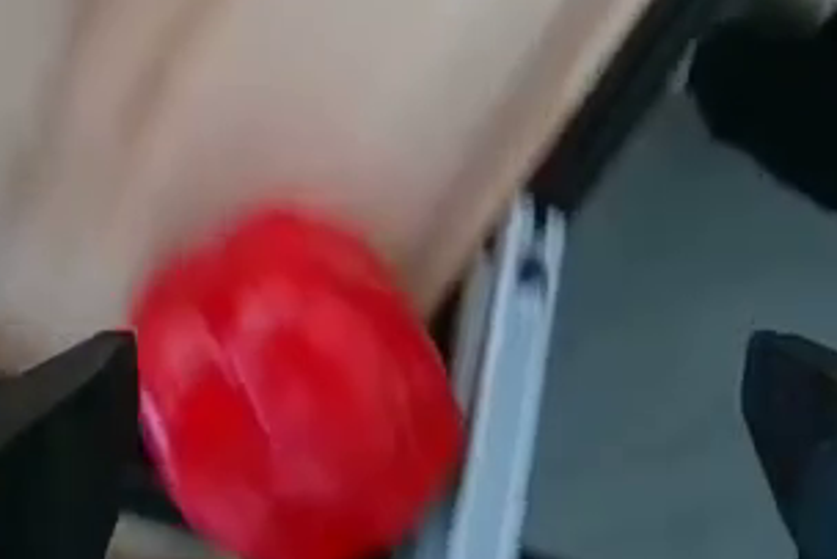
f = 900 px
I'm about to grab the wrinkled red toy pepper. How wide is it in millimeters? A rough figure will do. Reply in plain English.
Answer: 71 mm or so.
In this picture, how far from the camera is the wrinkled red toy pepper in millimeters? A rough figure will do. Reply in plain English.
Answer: I'd estimate 201 mm.
